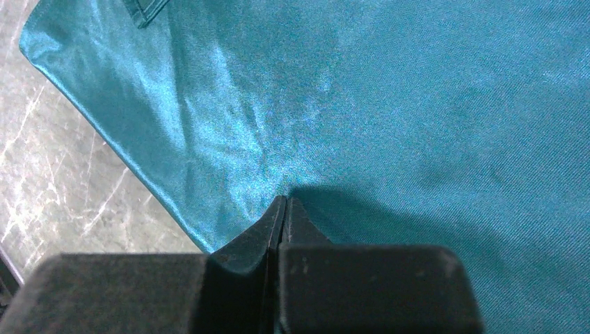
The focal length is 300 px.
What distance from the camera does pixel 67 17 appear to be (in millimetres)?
228

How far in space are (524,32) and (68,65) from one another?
29.2cm

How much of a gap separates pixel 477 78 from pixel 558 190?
4.9 cm

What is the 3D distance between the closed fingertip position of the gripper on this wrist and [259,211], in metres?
0.02

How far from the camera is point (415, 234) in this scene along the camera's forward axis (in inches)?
5.01

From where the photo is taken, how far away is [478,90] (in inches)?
4.48

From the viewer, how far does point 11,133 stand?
11.88 inches

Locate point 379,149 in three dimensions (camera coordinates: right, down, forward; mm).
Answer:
(35, -7, 132)

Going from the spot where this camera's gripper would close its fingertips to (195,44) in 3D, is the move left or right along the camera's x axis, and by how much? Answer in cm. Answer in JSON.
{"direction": "left", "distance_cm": 5.6}

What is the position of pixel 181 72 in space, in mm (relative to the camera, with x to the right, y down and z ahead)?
(-72, -56, 183)

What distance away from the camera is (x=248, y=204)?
0.17 m

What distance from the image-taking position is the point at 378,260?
1.32 inches

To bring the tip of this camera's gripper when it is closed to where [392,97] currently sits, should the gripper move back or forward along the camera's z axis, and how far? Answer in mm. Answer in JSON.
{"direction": "back", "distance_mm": 21}

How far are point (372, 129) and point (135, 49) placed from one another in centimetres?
16.9

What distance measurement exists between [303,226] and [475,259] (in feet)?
0.23

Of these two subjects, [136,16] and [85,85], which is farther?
[85,85]

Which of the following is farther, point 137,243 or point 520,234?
point 137,243

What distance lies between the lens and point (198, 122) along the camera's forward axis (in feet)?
0.58

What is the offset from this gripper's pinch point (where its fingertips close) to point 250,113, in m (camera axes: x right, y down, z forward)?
(-0.021, -0.047, 0.013)

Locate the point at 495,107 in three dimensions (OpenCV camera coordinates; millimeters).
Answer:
(73, -22, 112)

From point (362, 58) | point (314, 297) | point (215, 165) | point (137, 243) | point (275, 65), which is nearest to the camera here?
point (314, 297)

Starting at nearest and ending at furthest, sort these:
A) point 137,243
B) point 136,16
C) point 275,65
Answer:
point 275,65
point 136,16
point 137,243

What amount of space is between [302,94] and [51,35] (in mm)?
227

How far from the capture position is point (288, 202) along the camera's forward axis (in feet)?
0.45

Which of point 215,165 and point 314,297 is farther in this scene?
point 215,165

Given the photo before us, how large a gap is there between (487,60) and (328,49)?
2.58 inches

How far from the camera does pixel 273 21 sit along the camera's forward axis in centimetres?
15.2
